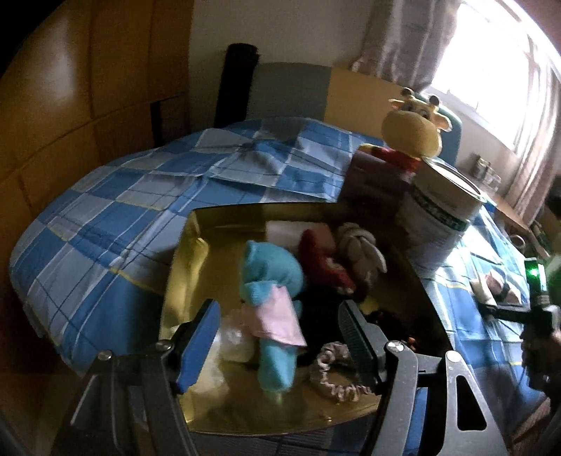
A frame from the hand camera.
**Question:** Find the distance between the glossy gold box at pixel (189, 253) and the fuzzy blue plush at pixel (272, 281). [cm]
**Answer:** Looks like 13.9 centimeters.

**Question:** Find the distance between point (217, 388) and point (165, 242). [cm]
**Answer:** Looks like 23.2 centimeters.

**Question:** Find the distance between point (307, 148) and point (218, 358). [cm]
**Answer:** Looks like 59.6 centimeters.

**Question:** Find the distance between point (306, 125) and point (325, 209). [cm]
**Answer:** Looks like 49.3 centimeters.

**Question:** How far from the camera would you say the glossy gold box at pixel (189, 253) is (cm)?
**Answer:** It's about 27.7 centimeters away.

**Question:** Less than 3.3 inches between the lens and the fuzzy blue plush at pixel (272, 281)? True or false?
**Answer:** false

